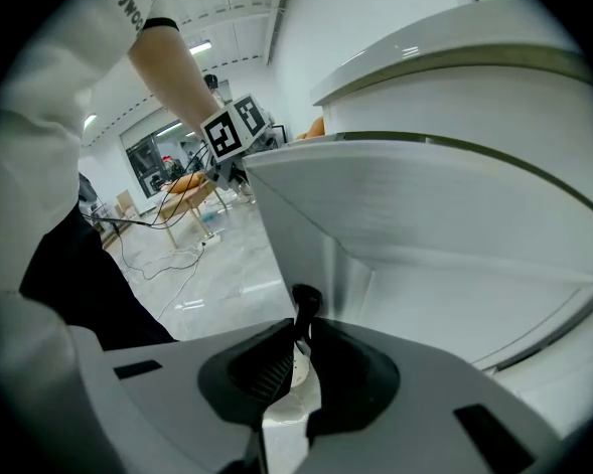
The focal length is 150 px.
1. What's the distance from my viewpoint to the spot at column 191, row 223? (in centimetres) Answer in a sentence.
From the lens, the spot at column 191, row 223 is about 177.0 centimeters away.
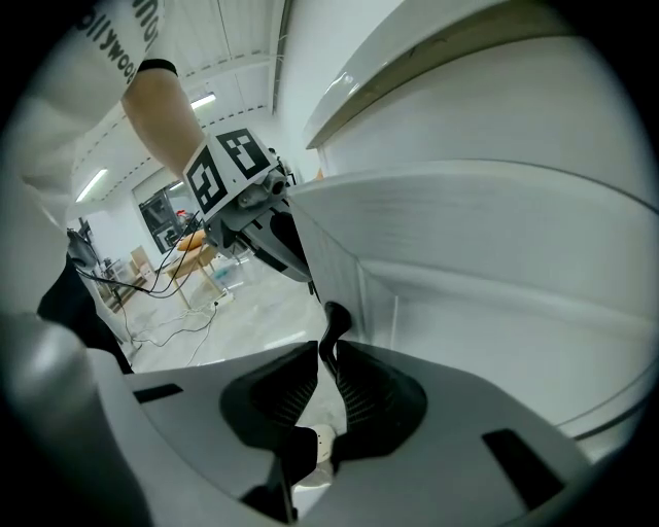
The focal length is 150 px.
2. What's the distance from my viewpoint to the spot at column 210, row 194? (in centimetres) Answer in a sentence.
From the lens, the spot at column 210, row 194 is about 12.2 centimeters away.
